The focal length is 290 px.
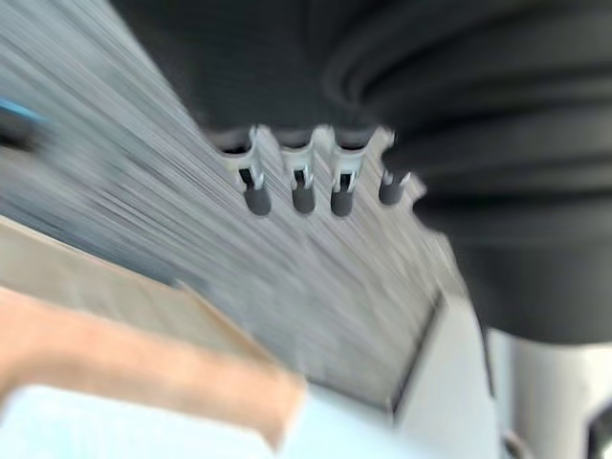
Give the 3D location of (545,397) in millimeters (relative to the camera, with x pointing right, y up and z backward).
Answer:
(55, -38, -69)

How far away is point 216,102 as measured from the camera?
7.8cm

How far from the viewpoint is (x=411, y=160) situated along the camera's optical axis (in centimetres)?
6.2

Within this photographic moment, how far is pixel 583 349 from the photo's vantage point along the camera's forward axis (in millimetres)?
63

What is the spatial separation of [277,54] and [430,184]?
43 mm

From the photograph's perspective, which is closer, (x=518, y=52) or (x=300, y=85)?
(x=518, y=52)

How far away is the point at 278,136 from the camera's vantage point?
10.7 cm

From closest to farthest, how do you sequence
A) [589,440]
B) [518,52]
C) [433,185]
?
[518,52]
[433,185]
[589,440]

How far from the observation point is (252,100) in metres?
0.075

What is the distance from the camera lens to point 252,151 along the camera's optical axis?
0.124 m

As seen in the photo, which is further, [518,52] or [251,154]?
[251,154]

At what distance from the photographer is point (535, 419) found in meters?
0.071

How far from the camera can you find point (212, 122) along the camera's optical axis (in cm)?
8.6

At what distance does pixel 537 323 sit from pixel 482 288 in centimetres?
1.3

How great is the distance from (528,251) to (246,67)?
7.1cm

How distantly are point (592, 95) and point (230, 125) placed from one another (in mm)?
80

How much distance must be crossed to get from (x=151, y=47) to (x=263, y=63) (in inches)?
1.10

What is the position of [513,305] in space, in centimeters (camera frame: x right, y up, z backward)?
(4.4, -1.5, -6.4)

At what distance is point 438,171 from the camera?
0.195 ft

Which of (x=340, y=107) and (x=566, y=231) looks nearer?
(x=566, y=231)

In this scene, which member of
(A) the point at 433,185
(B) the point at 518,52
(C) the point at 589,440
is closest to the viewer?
(B) the point at 518,52

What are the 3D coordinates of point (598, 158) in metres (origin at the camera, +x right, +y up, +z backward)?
(0.046, 0.013, -0.046)

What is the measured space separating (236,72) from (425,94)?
4.3 cm
